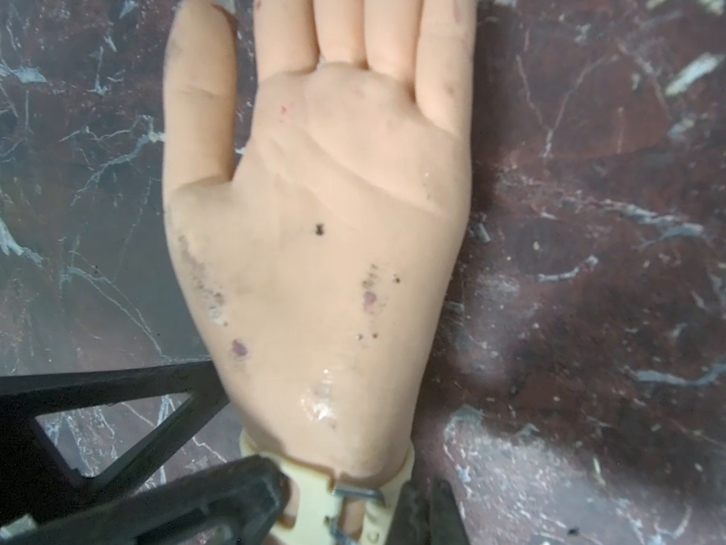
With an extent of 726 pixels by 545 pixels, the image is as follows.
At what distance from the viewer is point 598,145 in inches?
3.56

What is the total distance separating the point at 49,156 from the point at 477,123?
0.841 ft

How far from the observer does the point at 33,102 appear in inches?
10.09

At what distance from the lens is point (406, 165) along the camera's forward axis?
9.2 centimetres

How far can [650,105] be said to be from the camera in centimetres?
8.3

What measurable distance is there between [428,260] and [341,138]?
35 mm

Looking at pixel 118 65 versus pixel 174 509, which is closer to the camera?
pixel 174 509

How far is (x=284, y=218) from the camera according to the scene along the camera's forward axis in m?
0.102

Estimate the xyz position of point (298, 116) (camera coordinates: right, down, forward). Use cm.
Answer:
(-1.5, -3.6, 10.2)

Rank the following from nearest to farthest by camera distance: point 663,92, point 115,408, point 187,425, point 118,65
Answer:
1. point 663,92
2. point 187,425
3. point 118,65
4. point 115,408

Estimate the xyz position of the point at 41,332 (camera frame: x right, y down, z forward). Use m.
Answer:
(-0.212, 0.038, 0.298)

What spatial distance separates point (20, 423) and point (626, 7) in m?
0.215

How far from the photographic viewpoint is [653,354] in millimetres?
88

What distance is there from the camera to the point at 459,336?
0.119 m

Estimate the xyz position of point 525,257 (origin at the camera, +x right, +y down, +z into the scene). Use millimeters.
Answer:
(46, -4, 104)

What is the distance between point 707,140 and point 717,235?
0.020 metres

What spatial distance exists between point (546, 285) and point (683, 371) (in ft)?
0.125

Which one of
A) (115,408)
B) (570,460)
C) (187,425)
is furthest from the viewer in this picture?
(115,408)

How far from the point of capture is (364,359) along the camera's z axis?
95 millimetres

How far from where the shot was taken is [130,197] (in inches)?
8.40

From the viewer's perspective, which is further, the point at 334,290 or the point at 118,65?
the point at 118,65

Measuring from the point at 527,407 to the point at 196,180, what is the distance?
0.362 feet

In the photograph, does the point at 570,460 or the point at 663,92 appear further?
the point at 570,460
